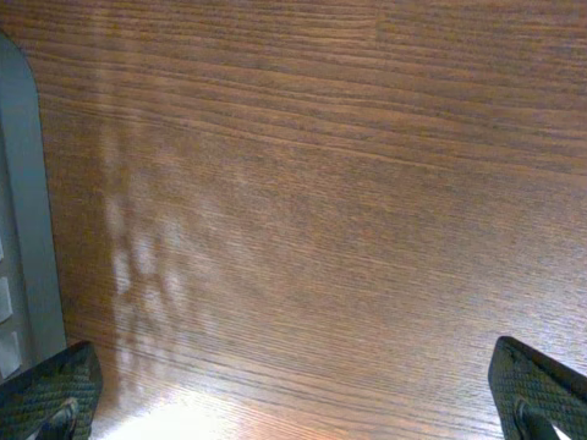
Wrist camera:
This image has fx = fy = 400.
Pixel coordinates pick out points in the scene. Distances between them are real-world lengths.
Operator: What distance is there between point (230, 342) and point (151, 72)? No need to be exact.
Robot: About 17 centimeters.
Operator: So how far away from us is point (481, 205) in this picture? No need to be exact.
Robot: About 18 centimeters.
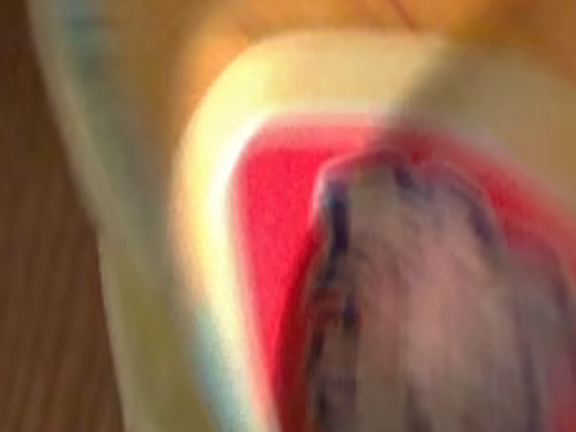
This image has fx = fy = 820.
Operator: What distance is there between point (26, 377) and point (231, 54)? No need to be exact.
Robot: About 9 centimeters.
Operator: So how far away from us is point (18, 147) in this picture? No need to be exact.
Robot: About 19 centimeters.
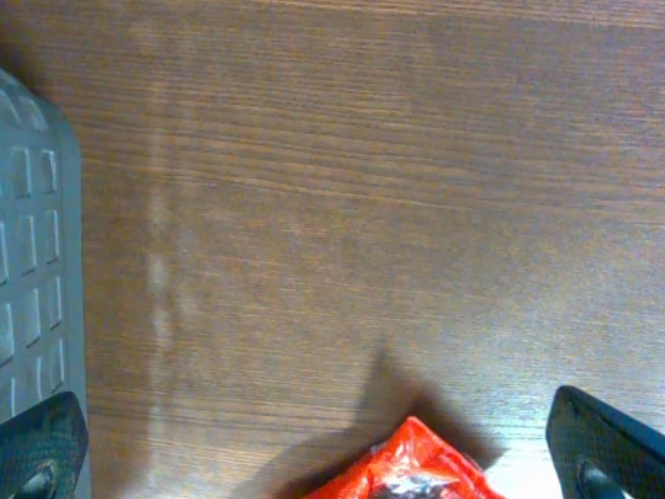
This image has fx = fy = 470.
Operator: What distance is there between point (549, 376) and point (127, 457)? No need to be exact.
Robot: About 28 centimeters.
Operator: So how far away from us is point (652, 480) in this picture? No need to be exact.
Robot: About 7 centimeters.
